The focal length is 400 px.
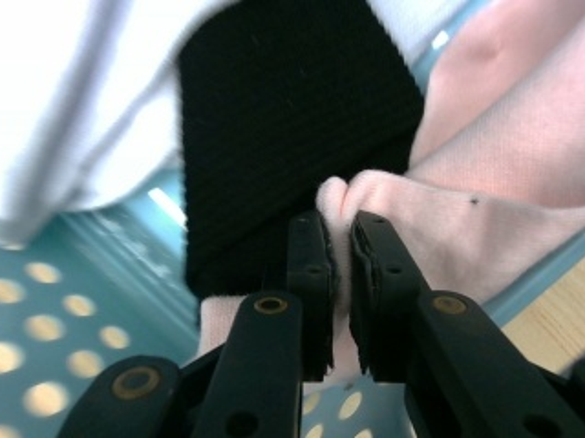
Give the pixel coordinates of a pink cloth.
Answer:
(498, 196)

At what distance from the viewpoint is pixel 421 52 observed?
125 mm

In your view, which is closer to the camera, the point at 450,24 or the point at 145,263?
the point at 450,24

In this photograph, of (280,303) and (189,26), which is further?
(189,26)

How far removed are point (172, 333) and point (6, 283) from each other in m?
0.06

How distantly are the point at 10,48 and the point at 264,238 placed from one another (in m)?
0.09

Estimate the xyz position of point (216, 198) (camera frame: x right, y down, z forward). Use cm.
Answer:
(-2.2, -0.6, 11.7)

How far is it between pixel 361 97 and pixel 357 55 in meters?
0.01

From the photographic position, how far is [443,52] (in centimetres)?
12.3

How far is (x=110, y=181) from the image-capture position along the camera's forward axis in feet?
0.42

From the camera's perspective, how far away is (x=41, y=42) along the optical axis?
0.350ft

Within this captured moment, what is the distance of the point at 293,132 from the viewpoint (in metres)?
0.11

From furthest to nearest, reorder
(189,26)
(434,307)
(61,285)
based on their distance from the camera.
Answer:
(61,285)
(189,26)
(434,307)

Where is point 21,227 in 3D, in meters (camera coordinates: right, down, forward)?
(-0.078, 0.002, 0.116)

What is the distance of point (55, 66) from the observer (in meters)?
0.11

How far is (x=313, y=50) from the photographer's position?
111mm

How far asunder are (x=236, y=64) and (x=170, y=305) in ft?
0.29

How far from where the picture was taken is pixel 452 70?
0.399 ft
